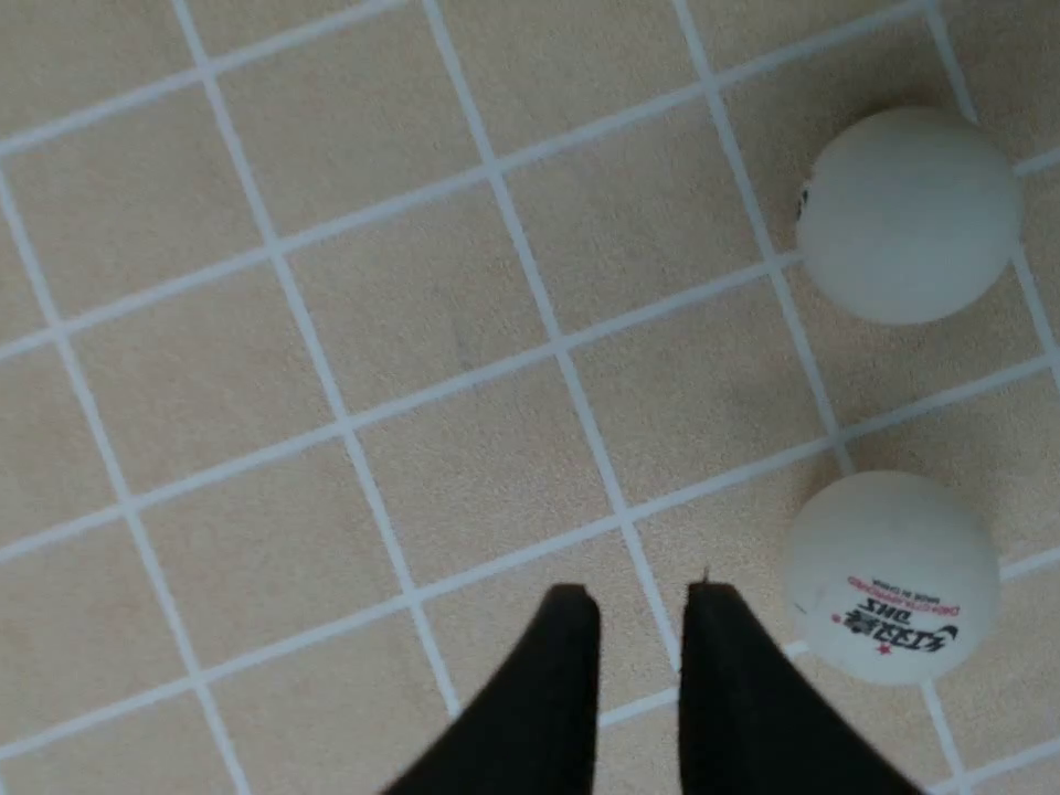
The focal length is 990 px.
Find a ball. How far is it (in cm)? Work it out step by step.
Position in the image: (913, 202)
Edges: (828, 297), (987, 138)
Span in the image = √((987 − 828)² + (297 − 138)²) = 225 px
Physical span ≈ 3.8 cm
Depth = focal length × physical span / span in the image = 990 × 3.8 / 225 = 16.7 cm
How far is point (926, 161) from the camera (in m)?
0.17
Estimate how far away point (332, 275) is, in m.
0.20
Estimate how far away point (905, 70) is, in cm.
20.5
